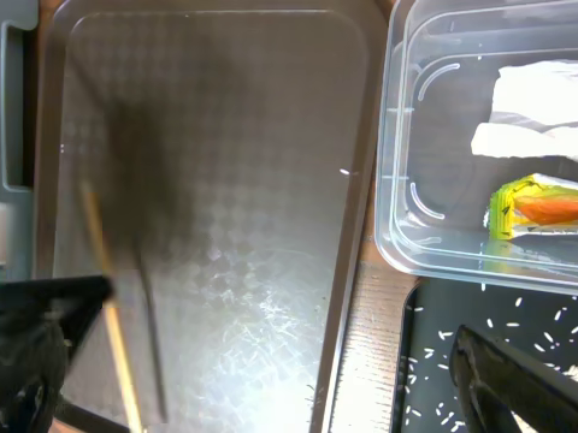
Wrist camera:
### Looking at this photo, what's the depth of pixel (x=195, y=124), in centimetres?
Roughly 31.2 centimetres from the viewpoint.

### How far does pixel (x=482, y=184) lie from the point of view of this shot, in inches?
Around 10.3 inches.

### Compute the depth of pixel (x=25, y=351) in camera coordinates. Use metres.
It's 0.080 metres away.

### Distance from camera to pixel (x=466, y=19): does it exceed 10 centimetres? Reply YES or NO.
YES

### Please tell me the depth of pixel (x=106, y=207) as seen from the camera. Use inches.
Looks like 13.5 inches.

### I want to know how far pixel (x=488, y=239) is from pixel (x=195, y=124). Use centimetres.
22.7 centimetres

